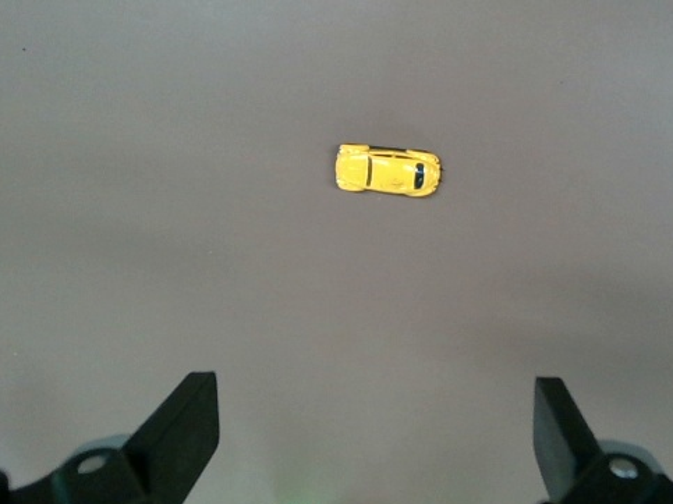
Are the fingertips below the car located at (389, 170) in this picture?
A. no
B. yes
B
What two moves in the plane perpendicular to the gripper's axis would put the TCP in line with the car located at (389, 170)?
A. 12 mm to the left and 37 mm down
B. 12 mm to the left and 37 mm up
B
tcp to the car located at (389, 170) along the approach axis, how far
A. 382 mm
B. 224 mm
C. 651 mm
A
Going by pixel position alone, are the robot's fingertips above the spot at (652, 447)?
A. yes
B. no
A
